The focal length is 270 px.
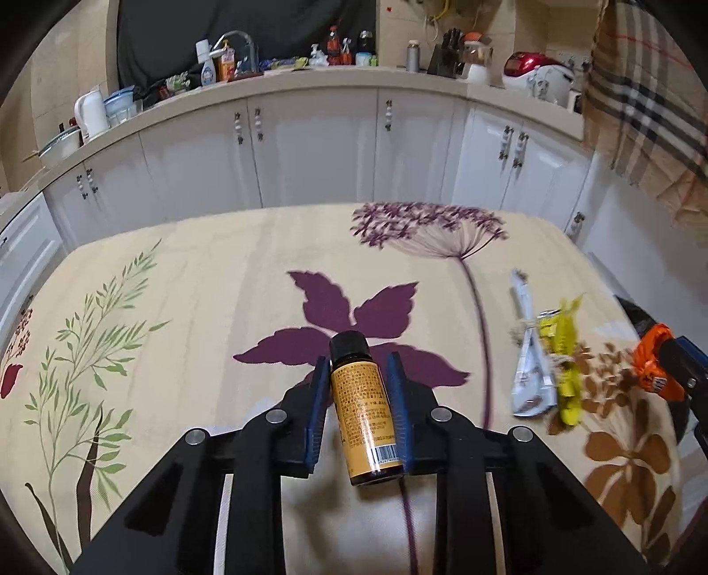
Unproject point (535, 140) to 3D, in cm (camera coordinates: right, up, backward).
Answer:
(49.0, 43.3, -53.8)

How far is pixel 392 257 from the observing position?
0.724 ft

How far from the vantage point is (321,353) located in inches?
6.20

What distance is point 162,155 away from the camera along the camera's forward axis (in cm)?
69.2

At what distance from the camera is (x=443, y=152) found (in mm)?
922

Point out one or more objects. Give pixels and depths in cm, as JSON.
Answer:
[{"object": "small brown bottle", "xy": [362, 407], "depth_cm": 9.2}, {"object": "flowered tablecloth", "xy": [177, 283], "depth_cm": 19.9}]

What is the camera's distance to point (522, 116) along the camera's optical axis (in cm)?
54.3

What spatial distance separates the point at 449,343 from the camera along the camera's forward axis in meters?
0.164

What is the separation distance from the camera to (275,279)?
0.202m

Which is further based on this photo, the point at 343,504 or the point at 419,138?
the point at 419,138

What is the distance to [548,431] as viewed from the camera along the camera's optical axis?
11.6 centimetres

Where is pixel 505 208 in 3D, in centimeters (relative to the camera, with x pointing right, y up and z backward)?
(47.8, 28.5, -75.4)

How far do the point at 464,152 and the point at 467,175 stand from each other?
0.315 ft

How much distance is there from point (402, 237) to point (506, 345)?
131 millimetres

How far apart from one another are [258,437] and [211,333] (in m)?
0.124

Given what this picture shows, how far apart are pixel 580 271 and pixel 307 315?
274 millimetres

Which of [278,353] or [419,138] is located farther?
[419,138]

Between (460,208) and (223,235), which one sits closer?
(223,235)
